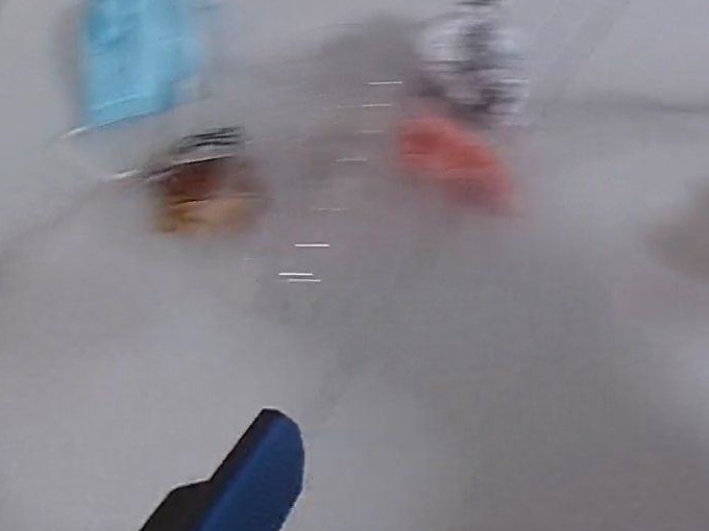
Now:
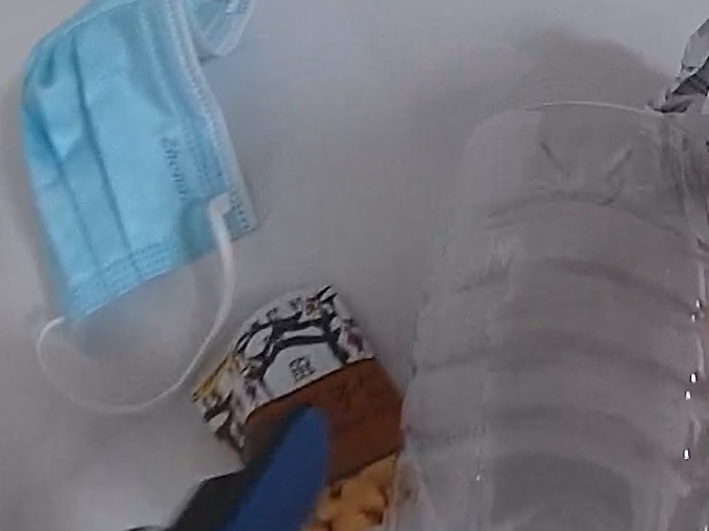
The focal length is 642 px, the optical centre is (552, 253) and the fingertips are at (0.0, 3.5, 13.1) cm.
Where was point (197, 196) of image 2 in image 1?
[177, 76]
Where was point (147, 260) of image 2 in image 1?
[136, 105]
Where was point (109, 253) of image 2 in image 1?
[119, 97]
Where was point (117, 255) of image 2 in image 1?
[122, 99]
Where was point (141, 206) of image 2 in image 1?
[142, 76]
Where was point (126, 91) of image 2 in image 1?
[148, 15]
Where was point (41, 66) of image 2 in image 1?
out of view
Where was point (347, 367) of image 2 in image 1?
[232, 156]
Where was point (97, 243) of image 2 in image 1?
[114, 90]
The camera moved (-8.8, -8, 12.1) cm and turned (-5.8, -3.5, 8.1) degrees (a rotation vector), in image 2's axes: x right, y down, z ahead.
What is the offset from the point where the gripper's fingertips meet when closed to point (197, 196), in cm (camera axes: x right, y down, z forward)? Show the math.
Match in image 1: (177, 76)
Lens distortion: too large to triangulate
Estimated depth: about 17.1 cm
Right of the camera: about -10.6 cm
Down from the camera: about -1.7 cm
Offset = (right, down, depth) - fingertips = (-10.6, -1.7, 17.1) - (0.0, 3.5, 13.1) = (-10.6, -5.2, 4.0) cm
Is that point where the fingertips would close? no
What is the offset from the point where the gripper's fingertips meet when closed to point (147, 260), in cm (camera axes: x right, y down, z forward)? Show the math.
Match in image 1: (136, 105)
Lens distortion: too large to triangulate
Estimated depth: about 16.5 cm
Right of the camera: about -12.1 cm
Down from the camera: about 0.2 cm
Offset = (right, down, depth) - fingertips = (-12.1, 0.2, 16.5) - (0.0, 3.5, 13.1) = (-12.1, -3.3, 3.4) cm
Is that point where the fingertips would close? no
